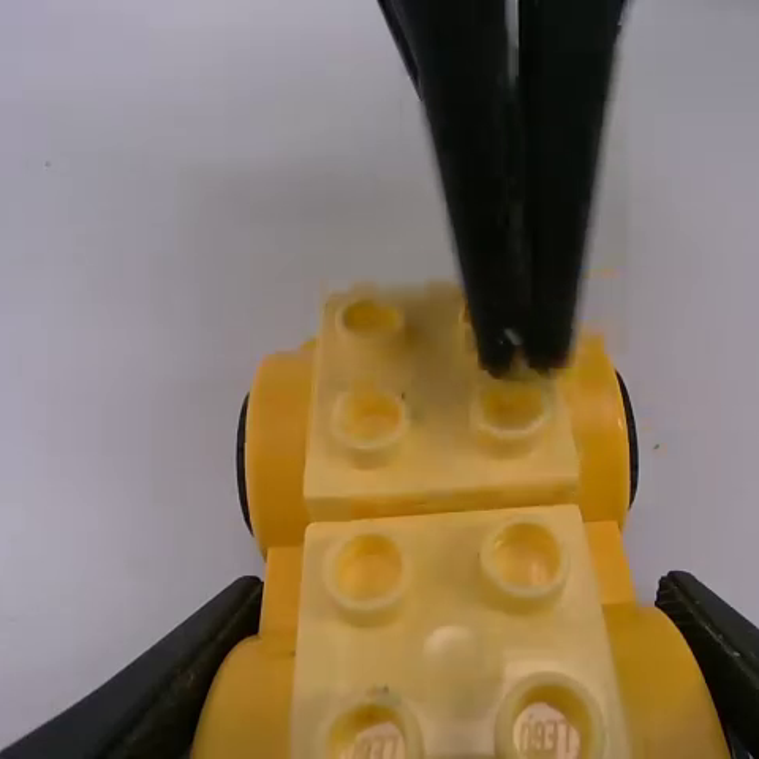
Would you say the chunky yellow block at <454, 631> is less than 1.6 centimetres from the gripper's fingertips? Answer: No
